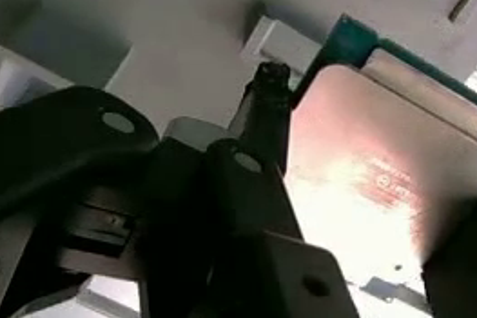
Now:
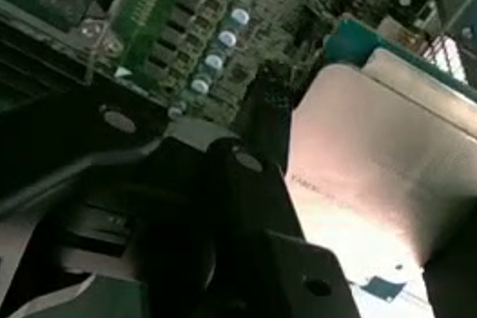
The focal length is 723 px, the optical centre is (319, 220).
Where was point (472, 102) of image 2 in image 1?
moved
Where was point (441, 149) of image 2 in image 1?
moved
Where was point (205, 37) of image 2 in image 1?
out of view
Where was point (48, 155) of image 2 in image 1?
on the gripper
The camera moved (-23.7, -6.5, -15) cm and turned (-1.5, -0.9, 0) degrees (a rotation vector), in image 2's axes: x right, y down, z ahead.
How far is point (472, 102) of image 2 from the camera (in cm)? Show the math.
Match in image 1: it moved, so can't triangulate
Depth by eye ≈ 14.1 cm
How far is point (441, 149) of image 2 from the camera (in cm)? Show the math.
Match in image 1: it moved, so can't triangulate
Depth by eye ≈ 14.3 cm
